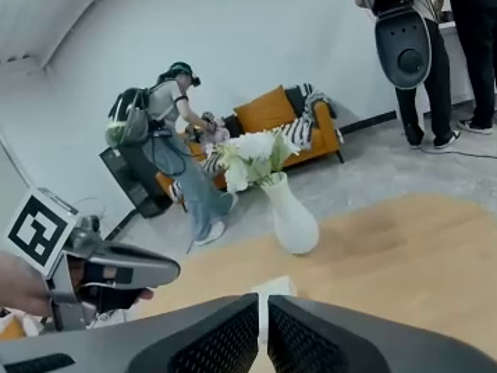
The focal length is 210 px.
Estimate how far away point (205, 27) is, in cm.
165.7
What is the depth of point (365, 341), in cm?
6.5
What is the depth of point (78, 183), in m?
2.173
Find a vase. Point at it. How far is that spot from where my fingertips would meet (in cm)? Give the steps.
Where the fingertips would meet: at (254, 289), depth: about 10.7 cm
Vase: at (293, 219), depth: about 44.9 cm
Forward = object depth - fingertip depth = 44.9 - 10.7 = 34.2 cm
Right of the fingertips: about 6.2 cm
Down from the fingertips: about 0.9 cm
Total distance = sqrt(forward^2 + right^2 + down^2) = sqrt(34.2^2 + 6.2^2 + 0.9^2) = 34.8 cm
